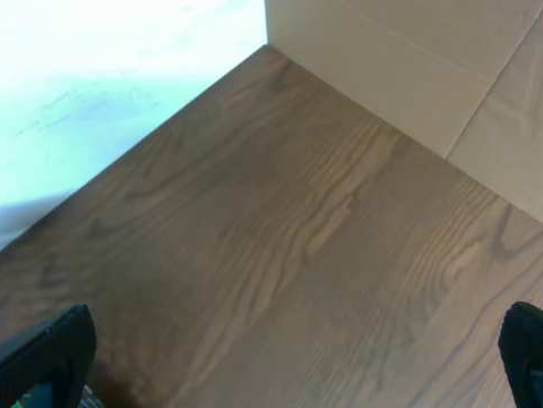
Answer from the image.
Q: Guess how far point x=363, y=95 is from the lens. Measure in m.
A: 0.628
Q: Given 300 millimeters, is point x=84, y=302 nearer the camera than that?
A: No
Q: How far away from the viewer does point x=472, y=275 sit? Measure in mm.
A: 510
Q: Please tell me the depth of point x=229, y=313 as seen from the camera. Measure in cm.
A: 51.6
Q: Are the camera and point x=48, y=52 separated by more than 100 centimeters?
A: No
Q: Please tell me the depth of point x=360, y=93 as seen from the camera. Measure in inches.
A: 24.8
